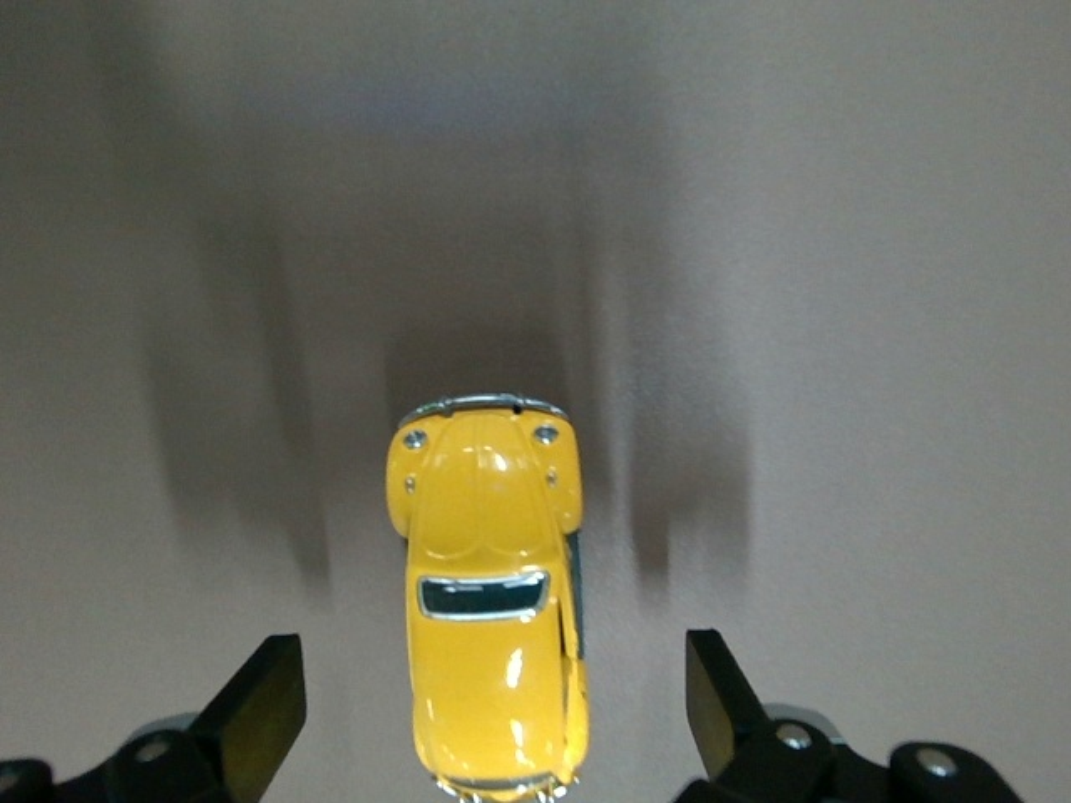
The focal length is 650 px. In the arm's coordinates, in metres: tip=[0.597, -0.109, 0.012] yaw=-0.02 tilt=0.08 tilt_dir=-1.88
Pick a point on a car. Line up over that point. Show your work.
Car: pixel (491, 586)
Going straight down, the gripper lands at: (496, 639)
Gap right in the image ≈ 0.000 m
Gap up in the image ≈ 0.026 m
Image right, in the arm's axes = (cos(yaw), sin(yaw)) = (cos(-0.02), sin(-0.02)) = (1.000, -0.020)
Image up, in the arm's axes = (-sin(yaw), cos(yaw)) = (0.020, 1.000)
Move = gap right · image right + gap up · image up = 0.000 · (1.000, -0.020) + 0.026 · (0.020, 1.000) = (0.001, 0.026) m
Target = tip + move = (0.597, -0.109) + (0.001, 0.026) = (0.598, -0.083) m
Length of the move = √(0.001² + 0.026²) = 0.026 m
Already lined up (within 0.02 m)? 0.026 ≥ 0.02, so no
